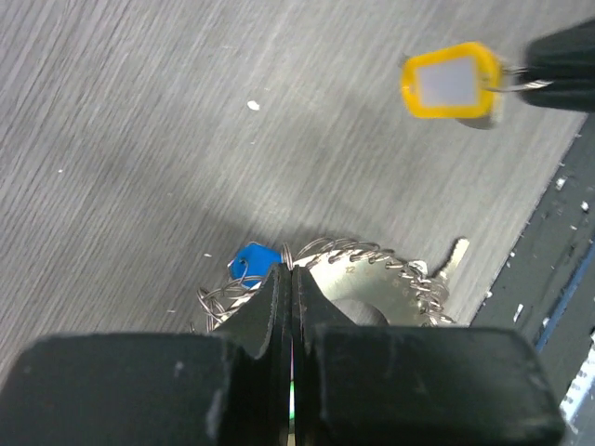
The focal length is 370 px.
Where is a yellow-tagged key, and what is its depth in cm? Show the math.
Position in the image: (447, 83)
Endpoints: (451, 46), (451, 118)
Size in the image = 118 − 46 = 72 px
Real size ≈ 2.2 cm
Distance from the camera = focal length × real size / size in the image = 370 × 2.2 / 72 = 11.3 cm
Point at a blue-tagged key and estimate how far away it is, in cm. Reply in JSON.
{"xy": [257, 257], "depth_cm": 19.1}
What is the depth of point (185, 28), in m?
0.173
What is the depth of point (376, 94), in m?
0.202
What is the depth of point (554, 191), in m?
0.244
